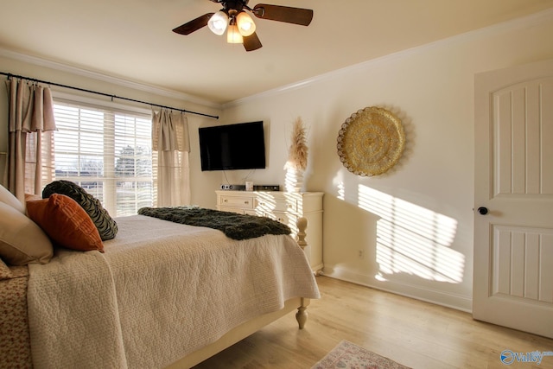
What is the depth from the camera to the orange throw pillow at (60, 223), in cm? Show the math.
Edges: (48, 197), (102, 253)
Actual span across the view: about 34.7 cm
Span in the image = sqrt((102 - 48)^2 + (253 - 197)^2) = 78 px
Focal length: about 280 px
Depth = focal length * actual span / span in the image = 280 * 34.7 / 78 = 124.6 cm
